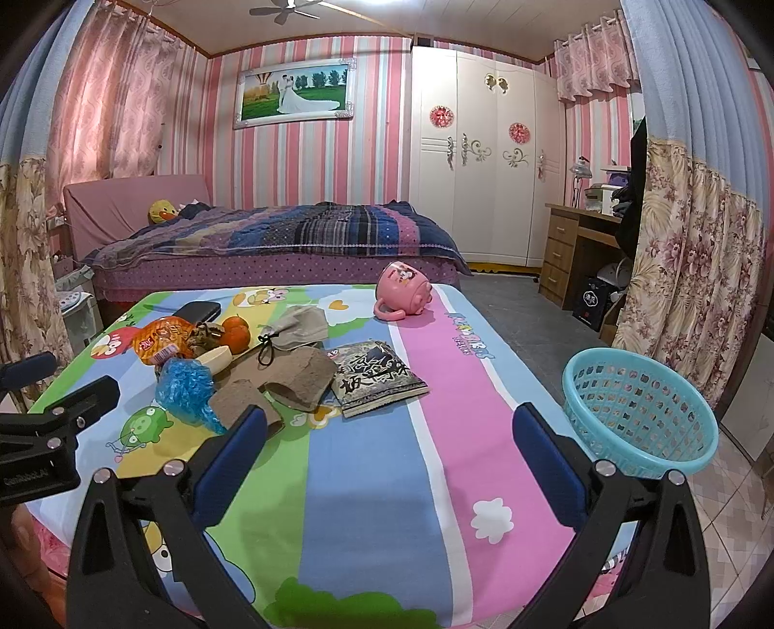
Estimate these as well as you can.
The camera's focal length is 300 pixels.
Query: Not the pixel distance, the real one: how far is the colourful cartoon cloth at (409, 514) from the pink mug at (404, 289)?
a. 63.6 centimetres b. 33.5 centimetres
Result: b
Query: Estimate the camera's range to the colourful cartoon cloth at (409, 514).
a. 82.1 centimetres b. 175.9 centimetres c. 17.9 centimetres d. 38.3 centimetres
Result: c
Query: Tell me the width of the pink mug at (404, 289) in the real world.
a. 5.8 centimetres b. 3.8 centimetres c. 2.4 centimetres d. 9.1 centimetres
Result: d
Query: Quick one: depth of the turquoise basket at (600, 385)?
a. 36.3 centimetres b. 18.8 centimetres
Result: a
